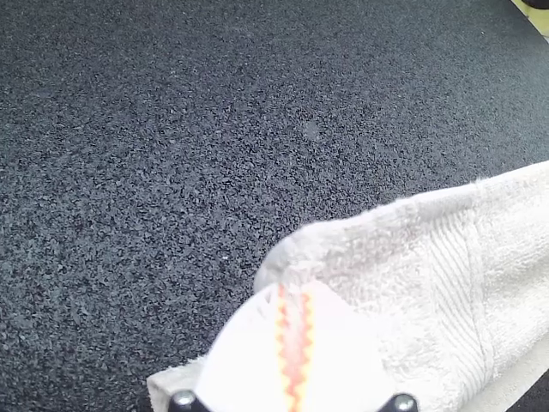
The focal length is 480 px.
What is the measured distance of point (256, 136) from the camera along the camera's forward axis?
25.8 cm

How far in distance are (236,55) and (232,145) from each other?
7.5 centimetres

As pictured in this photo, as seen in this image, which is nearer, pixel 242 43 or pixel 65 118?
pixel 65 118

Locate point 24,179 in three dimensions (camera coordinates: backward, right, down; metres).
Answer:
(-0.187, -0.130, -0.016)

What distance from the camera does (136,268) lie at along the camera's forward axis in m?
0.19

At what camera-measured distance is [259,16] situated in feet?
1.04

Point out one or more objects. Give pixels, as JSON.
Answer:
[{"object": "towel", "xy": [429, 275]}]

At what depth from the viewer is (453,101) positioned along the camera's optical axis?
0.37 metres

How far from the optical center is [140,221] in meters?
0.20

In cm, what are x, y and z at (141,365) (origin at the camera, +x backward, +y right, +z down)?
(-17.2, -6.3, 6.1)

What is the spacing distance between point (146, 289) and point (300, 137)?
12.9 cm

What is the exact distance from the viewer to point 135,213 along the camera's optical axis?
8.08 inches

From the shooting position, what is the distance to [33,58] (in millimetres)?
220

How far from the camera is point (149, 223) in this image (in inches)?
8.10

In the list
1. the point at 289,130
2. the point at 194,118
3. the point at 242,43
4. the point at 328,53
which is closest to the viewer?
the point at 194,118

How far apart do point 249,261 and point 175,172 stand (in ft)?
0.19

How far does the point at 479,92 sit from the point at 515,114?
50mm

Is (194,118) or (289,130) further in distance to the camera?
(289,130)
